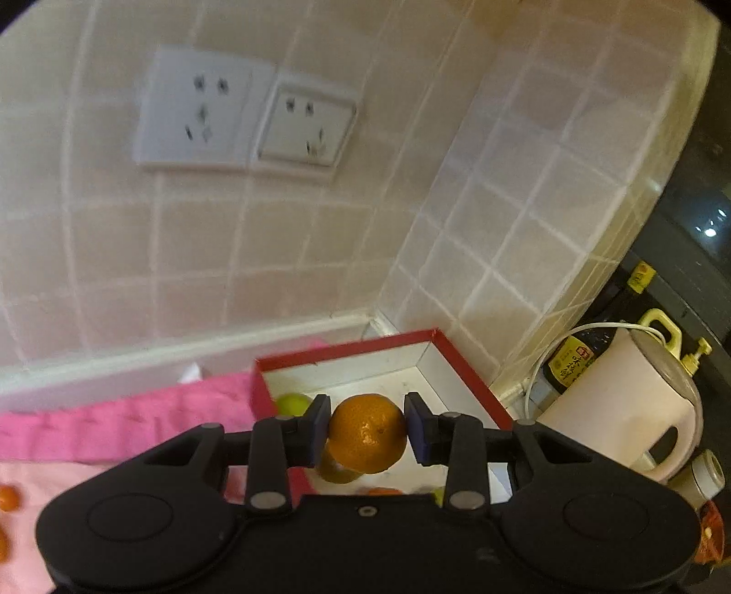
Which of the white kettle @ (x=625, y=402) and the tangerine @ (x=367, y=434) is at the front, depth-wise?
The tangerine.
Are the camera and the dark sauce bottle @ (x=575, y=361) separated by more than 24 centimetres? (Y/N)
Y.
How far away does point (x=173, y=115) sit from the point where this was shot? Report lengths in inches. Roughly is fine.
~7 inches.
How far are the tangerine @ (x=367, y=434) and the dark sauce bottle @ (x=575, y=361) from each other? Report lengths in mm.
~510 millimetres.
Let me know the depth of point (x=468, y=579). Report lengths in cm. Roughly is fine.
~4 centimetres.
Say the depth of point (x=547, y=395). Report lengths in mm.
~527 millimetres.
